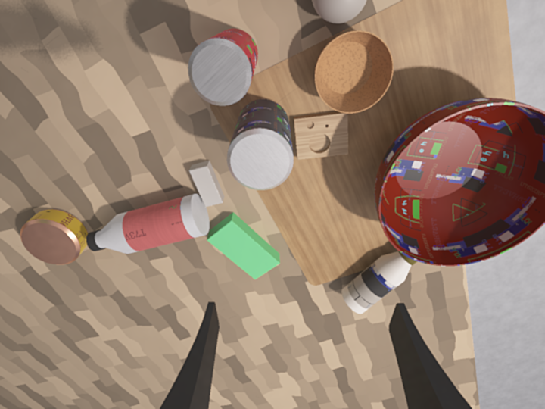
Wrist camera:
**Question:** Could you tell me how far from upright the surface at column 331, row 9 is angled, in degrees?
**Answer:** 47 deg.

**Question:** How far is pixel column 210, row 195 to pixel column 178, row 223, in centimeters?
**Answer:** 5.8cm.

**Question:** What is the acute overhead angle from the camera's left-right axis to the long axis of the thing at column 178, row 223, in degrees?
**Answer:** 16 deg.

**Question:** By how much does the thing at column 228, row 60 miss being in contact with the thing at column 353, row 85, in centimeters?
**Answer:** 6.3cm.

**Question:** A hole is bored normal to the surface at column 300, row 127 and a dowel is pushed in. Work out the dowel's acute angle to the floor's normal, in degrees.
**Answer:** 0 deg.

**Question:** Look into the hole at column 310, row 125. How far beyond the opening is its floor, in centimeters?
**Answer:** 0.3cm.

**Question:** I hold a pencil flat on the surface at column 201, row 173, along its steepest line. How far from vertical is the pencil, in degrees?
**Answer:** 90 deg.

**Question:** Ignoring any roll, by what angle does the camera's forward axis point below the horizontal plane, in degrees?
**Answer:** 59 deg.

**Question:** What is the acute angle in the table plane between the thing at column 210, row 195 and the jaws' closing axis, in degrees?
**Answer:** 75 deg.

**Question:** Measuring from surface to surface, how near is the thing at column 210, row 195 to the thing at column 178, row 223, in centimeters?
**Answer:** 0.7cm.

